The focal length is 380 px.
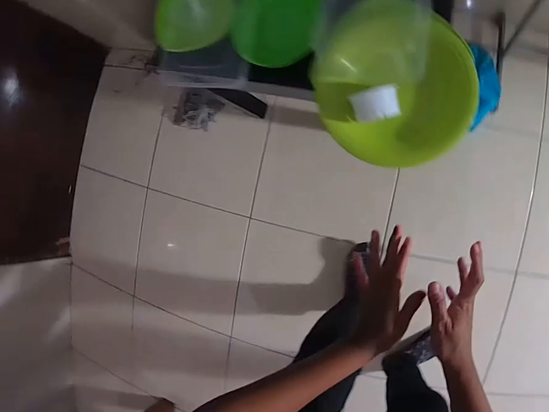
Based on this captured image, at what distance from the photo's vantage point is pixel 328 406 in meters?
0.55

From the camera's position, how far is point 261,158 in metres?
1.15

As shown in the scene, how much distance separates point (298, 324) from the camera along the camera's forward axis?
114.2cm

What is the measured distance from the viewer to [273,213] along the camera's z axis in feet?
3.76

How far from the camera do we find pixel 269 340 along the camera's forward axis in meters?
1.18

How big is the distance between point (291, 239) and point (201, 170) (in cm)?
36.0

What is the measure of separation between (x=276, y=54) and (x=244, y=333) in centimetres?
92.3

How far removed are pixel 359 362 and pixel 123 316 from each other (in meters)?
1.17

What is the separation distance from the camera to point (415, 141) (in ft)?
1.68

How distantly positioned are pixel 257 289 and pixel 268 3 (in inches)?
33.37

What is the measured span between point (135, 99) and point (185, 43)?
2.579 feet

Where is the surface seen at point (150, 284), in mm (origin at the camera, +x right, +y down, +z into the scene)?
(-450, 287, 1304)

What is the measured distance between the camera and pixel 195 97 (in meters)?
1.13

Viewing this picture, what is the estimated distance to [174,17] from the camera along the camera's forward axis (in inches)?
23.37

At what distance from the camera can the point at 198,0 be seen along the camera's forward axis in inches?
22.71

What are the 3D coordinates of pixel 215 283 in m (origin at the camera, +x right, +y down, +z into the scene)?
(-0.197, 0.252, 1.216)

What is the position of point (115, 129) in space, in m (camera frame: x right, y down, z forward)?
(-0.604, -0.261, 1.323)
